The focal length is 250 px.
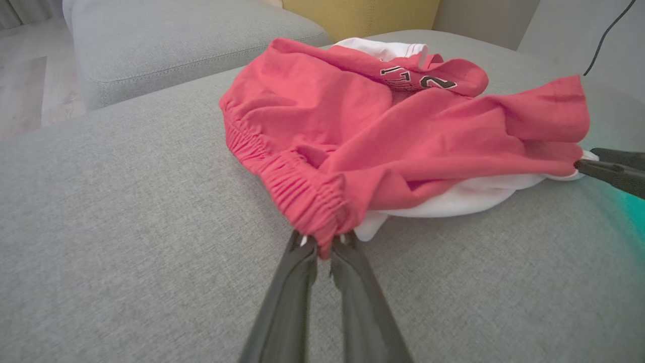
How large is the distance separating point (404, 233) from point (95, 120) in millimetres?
304

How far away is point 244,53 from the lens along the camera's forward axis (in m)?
0.502

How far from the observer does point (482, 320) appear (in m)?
0.122

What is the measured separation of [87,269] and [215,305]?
0.074 m

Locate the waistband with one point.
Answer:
(302, 191)

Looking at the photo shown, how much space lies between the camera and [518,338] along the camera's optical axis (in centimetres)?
11.9

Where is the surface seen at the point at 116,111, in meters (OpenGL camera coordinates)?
(-0.214, 0.084, -0.248)

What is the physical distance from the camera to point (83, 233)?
0.453ft

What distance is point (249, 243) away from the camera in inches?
5.42

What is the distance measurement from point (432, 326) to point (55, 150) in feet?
1.004

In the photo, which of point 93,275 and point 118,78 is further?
point 118,78

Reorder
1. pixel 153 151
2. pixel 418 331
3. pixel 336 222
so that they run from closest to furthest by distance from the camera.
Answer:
pixel 336 222 < pixel 418 331 < pixel 153 151

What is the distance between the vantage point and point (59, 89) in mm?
1095

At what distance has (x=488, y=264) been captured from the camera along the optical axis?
0.461ft

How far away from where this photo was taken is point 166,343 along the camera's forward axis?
0.105 metres

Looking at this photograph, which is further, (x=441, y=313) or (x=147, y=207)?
(x=147, y=207)

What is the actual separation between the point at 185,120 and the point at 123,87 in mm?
312

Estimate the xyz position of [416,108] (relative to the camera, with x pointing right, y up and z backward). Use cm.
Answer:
(6.6, 5.9, -17.1)
